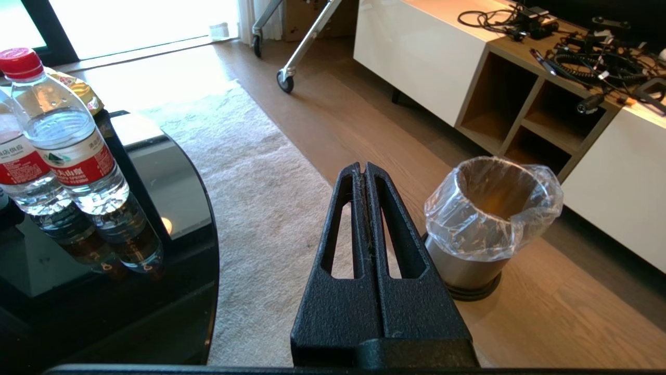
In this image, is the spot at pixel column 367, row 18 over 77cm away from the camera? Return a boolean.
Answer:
true
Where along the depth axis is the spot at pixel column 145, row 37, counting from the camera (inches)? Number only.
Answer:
69.0
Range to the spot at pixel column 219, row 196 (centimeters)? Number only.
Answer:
107.6
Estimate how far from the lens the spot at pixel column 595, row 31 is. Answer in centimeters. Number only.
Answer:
100.9
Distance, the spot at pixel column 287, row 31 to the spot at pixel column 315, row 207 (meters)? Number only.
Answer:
1.289
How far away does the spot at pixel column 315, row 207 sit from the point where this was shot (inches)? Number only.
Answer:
42.1
